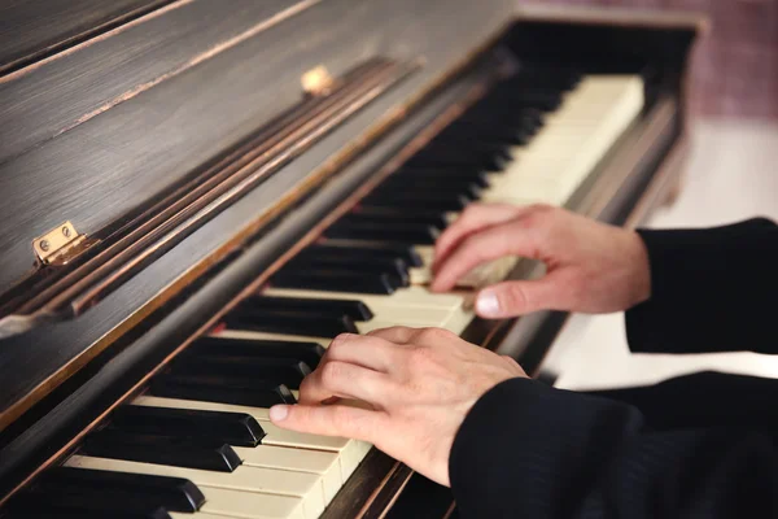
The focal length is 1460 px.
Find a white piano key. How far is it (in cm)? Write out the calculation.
Position in the image: (275, 432)
Opposite edges: (135, 398), (363, 456)
Apparent size = √((363 - 135)² + (456 - 398)²) = 235 px
True size ≈ 12.3 cm
Distance from the camera = focal length · true size / apparent size = 1460 · 12.3 / 235 = 76.4 cm
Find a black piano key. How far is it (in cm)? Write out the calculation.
Position in the image: (112, 491)
Opposite edges: (20, 494), (204, 496)
Apparent size = √((204 - 20)² + (496 - 494)²) = 184 px
True size ≈ 9.2 cm
Distance from the camera = focal length · true size / apparent size = 1460 · 9.2 / 184 = 73.0 cm
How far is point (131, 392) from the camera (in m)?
0.814
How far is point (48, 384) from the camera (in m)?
0.767
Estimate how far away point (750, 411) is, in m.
0.936
